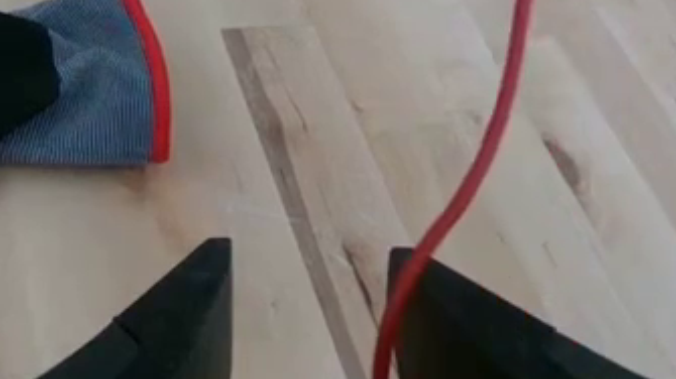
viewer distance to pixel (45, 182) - 20 cm.
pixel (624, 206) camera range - 30 cm.
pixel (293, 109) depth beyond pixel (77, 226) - 6 cm.
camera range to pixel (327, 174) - 25 cm.
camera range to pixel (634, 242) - 29 cm.
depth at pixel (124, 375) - 6 cm.
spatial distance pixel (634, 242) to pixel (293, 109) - 15 cm.
